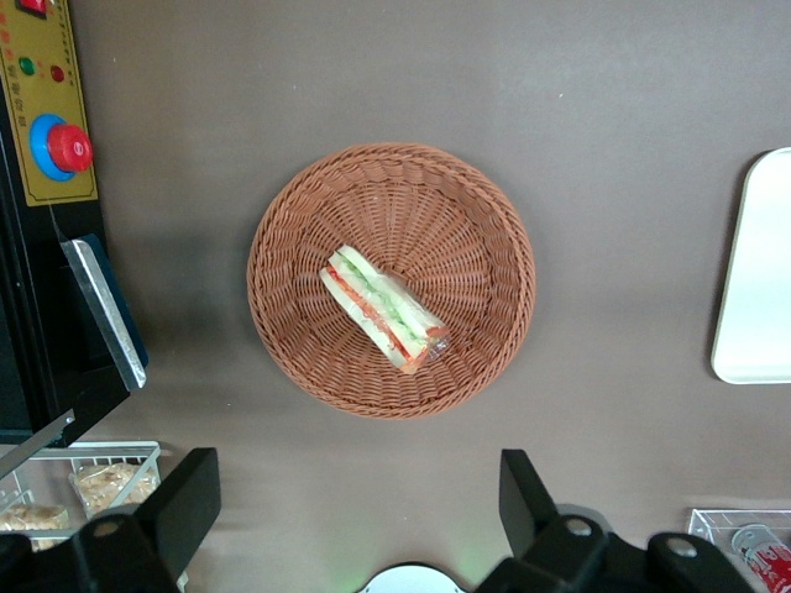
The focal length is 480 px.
Q: For a student exercise: find the displacement, in the gripper frame, from the fingertips to the reddish-brown wicker basket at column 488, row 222.
A: right by 10.5 cm / up by 7.8 cm / forward by 33.9 cm
Q: If the gripper moves 40 cm in the direction it points, is it still short of the sandwich, or not? Write 1 for yes and 0 for no.
A: 0
